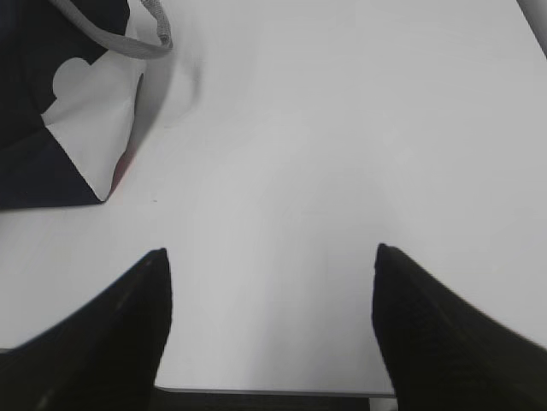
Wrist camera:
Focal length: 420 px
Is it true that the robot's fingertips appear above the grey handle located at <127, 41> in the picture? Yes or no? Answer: No.
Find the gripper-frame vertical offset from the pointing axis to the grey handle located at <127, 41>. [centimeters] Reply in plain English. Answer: The TCP, moving up or down in the tool frame to center on the grey handle located at <127, 41>, needs to go 3.9 centimeters up.
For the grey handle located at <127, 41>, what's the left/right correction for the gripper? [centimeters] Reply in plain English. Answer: The lateral offset of the grey handle located at <127, 41> from the gripper fingertips is 11.8 centimeters to the left.
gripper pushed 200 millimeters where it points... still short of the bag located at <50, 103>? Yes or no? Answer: Yes.
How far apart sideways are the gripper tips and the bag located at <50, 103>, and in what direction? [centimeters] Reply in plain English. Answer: The lateral shift required before the jaws line up with the bag located at <50, 103> is 18.1 centimeters to the left.
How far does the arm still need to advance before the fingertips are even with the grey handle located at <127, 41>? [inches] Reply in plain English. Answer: The remaining forward travel before the fingers are even with the grey handle located at <127, 41> is 11.3 inches.
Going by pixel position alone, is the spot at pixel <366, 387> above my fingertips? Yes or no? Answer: No.
